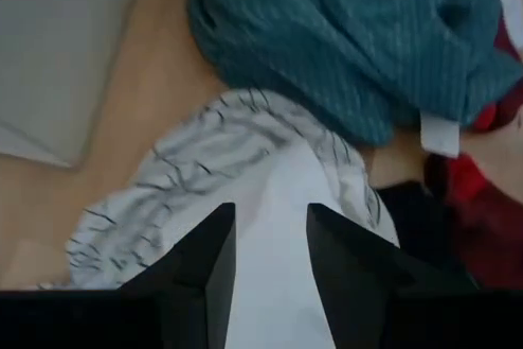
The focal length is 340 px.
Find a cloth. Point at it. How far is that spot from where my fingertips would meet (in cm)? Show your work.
Where the fingertips would meet: at (273, 222), depth: about 11.0 cm
Cloth: at (364, 39), depth: about 22.5 cm
Forward = object depth - fingertip depth = 22.5 - 11.0 = 11.5 cm
Right of the fingertips: about 7.1 cm
Down from the fingertips: about -9.9 cm
Total distance = sqrt(forward^2 + right^2 + down^2) = sqrt(11.5^2 + 7.1^2 + (-9.9)^2) = 16.8 cm
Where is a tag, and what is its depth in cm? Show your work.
Pixel: (440, 131)
Edges: (420, 135), (458, 135)
Span in pixels = 458 - 420 = 38 px
True span: about 3.3 cm
Distance = focal length * true span / span in pixels = 340 * 3.3 / 38 = 29.5 cm
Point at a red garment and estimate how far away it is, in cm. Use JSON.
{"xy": [504, 239], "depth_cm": 25.5}
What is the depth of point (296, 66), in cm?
25.7
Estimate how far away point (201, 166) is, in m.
0.235
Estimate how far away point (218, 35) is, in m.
0.258
